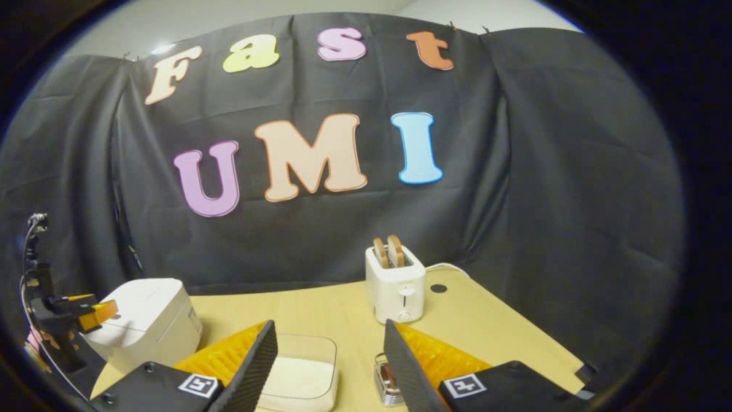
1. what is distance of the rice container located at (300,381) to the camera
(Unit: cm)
30.7
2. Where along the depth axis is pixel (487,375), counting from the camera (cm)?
6.0
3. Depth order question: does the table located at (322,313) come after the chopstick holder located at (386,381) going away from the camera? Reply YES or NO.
YES
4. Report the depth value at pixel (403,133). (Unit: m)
0.830
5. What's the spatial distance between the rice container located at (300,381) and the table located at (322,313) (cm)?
27.0
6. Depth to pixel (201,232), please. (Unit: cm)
69.1
